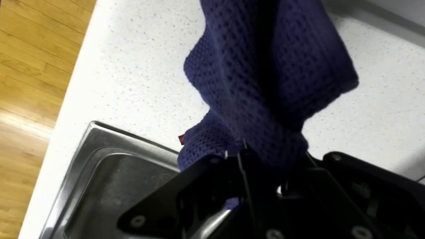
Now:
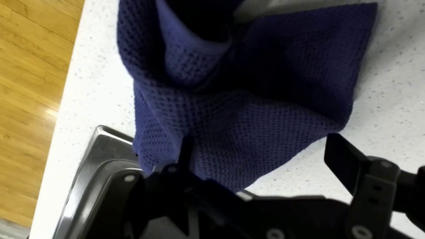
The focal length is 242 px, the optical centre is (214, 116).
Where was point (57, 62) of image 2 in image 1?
[18, 66]
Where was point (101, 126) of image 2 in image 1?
[94, 121]
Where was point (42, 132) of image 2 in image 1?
[3, 138]
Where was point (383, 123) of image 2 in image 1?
hidden
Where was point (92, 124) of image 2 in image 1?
[87, 120]
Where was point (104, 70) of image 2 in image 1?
[98, 80]
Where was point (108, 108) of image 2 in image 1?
[100, 107]
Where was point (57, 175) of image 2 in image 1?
[54, 163]
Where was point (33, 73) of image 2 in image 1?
out of view
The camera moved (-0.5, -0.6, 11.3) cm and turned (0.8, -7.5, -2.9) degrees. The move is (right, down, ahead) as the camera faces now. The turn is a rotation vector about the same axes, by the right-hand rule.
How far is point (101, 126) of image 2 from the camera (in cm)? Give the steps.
Same point in image 1: (94, 121)
Lens distortion: small
With the camera's turn undone = (94, 121) rotated by (-0.8, 7.5, 2.9) degrees = (131, 119)
Disparity in x = 131 - 101 = 30 px
Pixels from centre = 131 - 214 = -83 px
Depth = (focal length · move right - pixels from centre · move ahead) / disparity = (242 · (-0.5) - (-83) · 11.3) / 30 = (-121 - (-937.9)) / 30 = 816.9 / 30 = 27.2 cm
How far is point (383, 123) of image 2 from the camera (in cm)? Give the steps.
Same point in image 1: hidden, so can't triangulate
Estimated depth ≈ 23.5 cm
